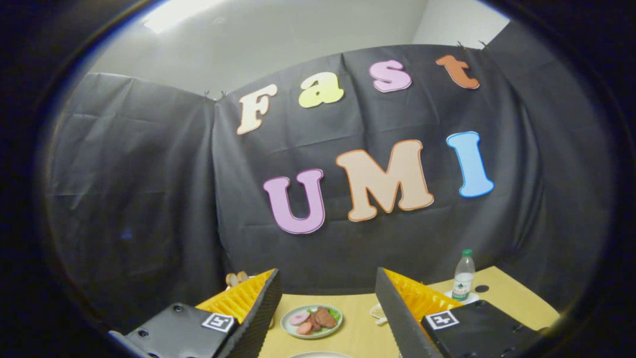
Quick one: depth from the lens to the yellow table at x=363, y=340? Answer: About 35.3 centimetres.
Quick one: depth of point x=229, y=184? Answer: About 105.8 centimetres.
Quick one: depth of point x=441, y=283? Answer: About 57.2 centimetres.
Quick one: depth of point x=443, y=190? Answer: About 70.0 centimetres.
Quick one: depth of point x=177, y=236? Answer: About 84.1 centimetres.
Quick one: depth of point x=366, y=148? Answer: About 83.1 centimetres.
